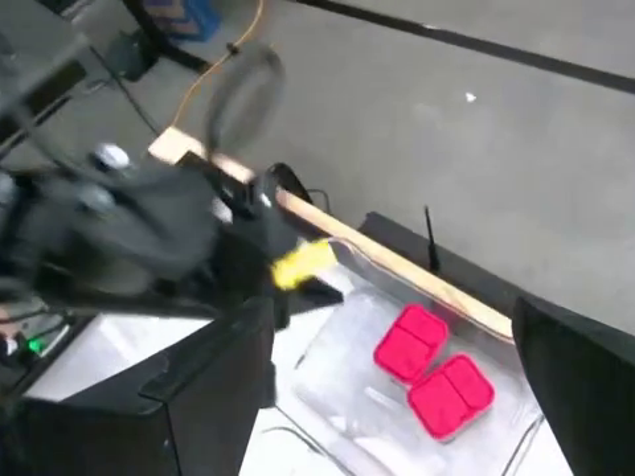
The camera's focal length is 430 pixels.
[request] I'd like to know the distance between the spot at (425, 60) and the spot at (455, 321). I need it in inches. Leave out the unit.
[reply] 69.8
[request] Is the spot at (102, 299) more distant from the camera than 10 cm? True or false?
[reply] True
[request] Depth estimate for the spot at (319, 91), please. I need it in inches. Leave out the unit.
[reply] 80.7
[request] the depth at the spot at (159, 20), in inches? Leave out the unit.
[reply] 102.3
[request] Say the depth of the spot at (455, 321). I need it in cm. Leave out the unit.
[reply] 46.0
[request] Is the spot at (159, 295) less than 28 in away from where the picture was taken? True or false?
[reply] True
